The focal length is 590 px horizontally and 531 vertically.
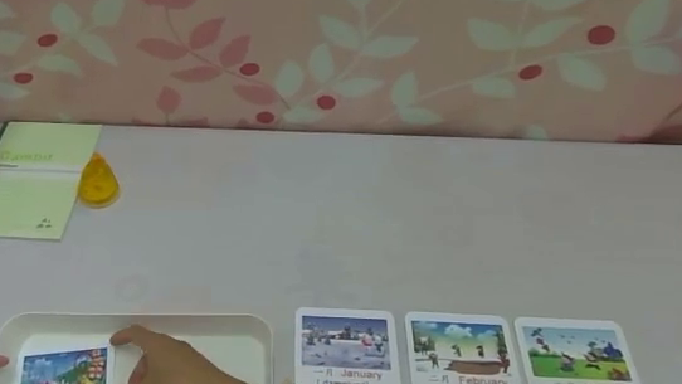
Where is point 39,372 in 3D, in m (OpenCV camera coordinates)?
(-0.297, 0.200, 0.538)

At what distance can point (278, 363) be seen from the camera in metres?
0.573

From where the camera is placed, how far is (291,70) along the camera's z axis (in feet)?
2.344

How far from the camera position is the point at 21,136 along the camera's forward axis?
74.1cm

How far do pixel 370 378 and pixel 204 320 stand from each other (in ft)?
0.561

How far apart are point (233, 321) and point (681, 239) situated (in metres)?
0.485

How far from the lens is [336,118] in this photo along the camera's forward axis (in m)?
0.789

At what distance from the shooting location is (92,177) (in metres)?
0.693

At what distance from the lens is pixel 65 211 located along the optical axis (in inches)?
26.14

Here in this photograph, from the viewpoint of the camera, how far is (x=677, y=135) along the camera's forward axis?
82.6cm

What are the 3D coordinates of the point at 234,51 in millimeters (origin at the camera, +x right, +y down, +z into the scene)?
(-125, -182, 679)

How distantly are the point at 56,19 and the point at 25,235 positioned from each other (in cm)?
28.2

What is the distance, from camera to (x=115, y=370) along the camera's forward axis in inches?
21.62

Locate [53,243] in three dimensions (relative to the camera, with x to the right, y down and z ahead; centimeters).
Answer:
(-33.3, 6.7, 63.6)

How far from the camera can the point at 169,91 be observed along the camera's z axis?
0.727m
